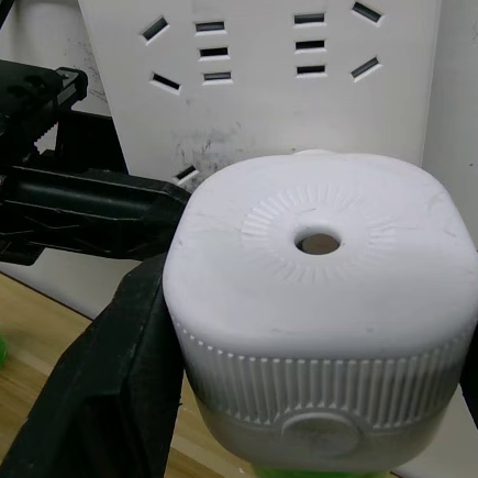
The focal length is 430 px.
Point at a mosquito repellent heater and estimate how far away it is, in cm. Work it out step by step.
Position in the image: (323, 275)
Edge pixels: (169, 307), (477, 317)
Size in the image = √((477 − 169)² + (317 − 307)²) = 308 px
Real size ≈ 5.0 cm
Distance from the camera = focal length × real size / size in the image = 430 × 5.0 / 308 = 7.0 cm
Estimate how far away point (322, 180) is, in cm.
9.4
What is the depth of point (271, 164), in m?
0.099
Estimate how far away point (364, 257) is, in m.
0.075
